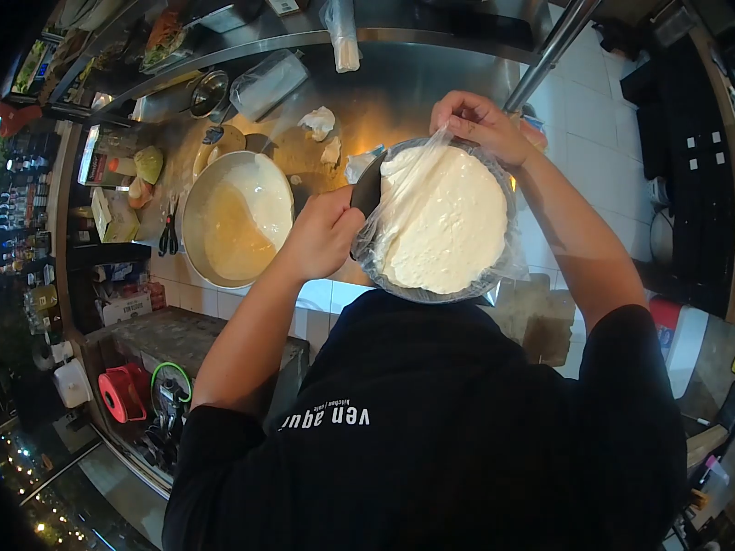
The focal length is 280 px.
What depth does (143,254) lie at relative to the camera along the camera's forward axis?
1651 mm

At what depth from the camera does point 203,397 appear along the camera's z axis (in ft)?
1.005

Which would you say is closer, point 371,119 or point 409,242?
point 409,242

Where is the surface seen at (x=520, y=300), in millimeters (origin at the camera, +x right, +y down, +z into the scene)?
(783, 127, 1300)

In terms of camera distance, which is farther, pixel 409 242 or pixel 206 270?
pixel 206 270

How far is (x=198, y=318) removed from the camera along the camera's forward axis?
5.485ft

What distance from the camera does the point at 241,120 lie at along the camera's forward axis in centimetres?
67.2

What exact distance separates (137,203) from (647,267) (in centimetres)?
256.3

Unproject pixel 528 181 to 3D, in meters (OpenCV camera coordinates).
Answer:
(0.208, -0.125, 0.312)

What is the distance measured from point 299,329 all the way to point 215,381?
4.187ft

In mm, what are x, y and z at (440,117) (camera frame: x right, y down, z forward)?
(79, -177, 273)

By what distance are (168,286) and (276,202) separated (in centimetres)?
174.1

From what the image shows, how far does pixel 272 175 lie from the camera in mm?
635

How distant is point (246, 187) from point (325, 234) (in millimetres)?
479

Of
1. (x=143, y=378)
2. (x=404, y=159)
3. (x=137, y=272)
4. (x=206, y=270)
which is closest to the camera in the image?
(x=404, y=159)

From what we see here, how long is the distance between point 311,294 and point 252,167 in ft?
3.118

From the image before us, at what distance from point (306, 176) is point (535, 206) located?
0.538 metres

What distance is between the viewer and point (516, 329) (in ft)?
4.372

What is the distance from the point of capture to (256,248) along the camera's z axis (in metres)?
0.699

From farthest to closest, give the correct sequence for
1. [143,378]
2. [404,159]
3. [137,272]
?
[137,272] → [143,378] → [404,159]

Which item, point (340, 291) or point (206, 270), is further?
point (340, 291)

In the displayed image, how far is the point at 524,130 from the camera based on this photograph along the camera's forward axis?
0.798 meters

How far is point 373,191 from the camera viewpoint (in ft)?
1.138
